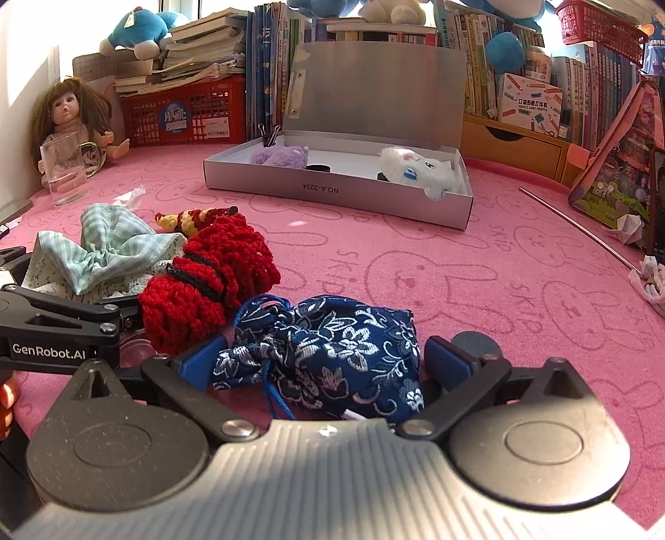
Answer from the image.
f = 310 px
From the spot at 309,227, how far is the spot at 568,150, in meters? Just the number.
0.463
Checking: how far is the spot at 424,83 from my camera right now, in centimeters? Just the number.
44.1
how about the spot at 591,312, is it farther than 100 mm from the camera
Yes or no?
yes
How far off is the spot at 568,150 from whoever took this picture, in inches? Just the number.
14.9
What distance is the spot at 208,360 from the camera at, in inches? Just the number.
4.2
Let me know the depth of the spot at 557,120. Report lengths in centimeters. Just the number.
39.8
